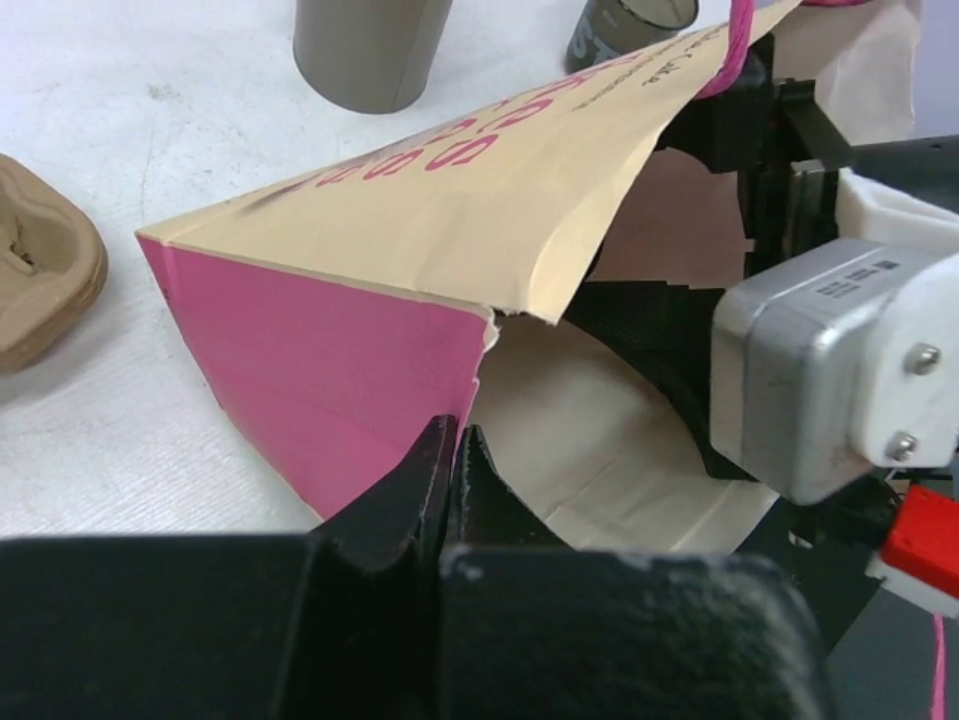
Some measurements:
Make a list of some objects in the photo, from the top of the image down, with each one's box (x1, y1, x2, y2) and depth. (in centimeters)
1. gray cup: [294, 0, 453, 114]; 40.1 cm
2. brown clay object: [0, 154, 108, 372]; 31.9 cm

